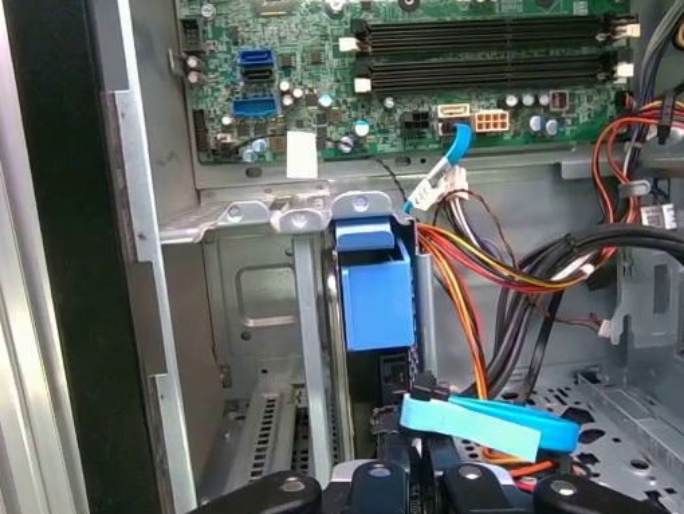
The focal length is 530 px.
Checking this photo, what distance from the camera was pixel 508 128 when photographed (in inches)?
11.50

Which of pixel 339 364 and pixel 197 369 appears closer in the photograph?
pixel 339 364

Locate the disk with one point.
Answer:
(376, 294)

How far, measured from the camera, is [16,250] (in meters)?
0.317

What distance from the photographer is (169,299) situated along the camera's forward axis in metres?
0.154

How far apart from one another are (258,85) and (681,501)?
0.931ft

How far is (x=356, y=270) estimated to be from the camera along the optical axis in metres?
0.162

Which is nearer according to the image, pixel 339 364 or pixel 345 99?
pixel 339 364

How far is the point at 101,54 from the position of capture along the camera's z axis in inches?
5.35

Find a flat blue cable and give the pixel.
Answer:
[487,420]

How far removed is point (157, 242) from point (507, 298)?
7.61 inches

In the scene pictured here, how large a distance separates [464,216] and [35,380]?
0.274 metres

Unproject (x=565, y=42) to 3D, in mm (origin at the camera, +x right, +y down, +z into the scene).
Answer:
(126, -121, 287)

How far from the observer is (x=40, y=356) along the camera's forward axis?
0.329m

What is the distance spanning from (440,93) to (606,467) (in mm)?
211

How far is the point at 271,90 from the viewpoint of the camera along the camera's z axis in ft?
0.949

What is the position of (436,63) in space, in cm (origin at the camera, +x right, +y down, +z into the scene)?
(5.2, -10.7, 28.7)

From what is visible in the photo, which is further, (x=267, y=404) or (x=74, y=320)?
(x=267, y=404)

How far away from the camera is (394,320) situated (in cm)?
16.5
